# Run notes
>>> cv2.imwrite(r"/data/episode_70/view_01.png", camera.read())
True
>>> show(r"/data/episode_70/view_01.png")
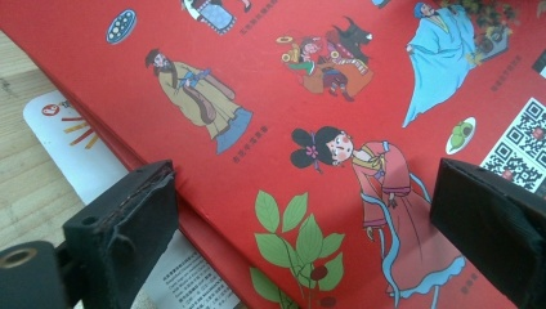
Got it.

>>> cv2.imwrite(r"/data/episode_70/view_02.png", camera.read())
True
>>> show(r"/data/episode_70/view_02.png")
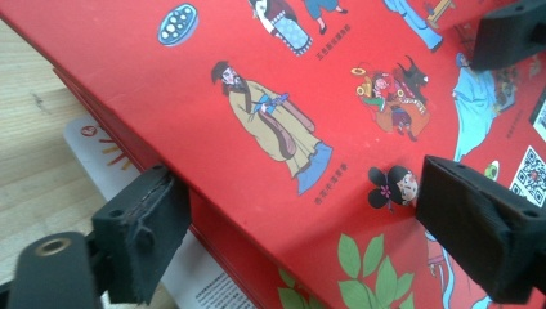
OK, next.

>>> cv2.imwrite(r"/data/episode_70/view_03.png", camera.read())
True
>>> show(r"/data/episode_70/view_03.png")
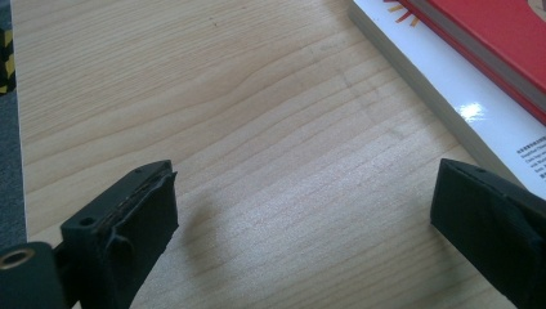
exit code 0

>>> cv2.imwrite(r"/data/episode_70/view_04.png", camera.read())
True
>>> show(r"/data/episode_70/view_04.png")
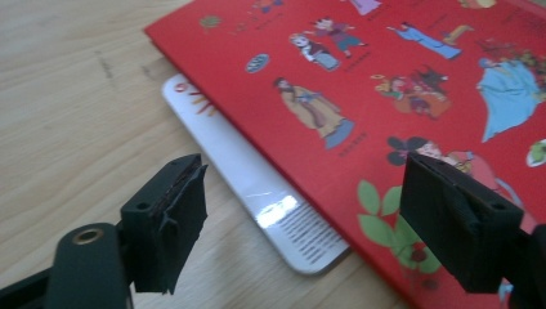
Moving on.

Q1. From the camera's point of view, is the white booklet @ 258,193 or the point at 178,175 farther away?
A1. The white booklet @ 258,193

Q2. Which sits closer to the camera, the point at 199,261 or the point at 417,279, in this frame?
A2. The point at 417,279

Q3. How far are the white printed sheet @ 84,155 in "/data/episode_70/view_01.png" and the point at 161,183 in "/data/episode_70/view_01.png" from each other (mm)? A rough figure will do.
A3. Approx. 65 millimeters

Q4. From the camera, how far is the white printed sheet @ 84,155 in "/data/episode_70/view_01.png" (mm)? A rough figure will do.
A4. Approx. 120 millimeters

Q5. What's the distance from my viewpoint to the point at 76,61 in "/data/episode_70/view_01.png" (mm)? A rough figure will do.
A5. Approx. 102 millimeters

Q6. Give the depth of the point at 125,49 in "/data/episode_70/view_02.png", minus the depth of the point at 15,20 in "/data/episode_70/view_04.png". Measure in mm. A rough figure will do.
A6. -129 millimeters

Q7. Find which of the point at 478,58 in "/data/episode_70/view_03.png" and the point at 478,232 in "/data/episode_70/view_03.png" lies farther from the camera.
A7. The point at 478,58 in "/data/episode_70/view_03.png"

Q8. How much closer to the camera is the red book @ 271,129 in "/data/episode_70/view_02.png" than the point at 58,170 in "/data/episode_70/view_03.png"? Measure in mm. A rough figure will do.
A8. 39 millimeters

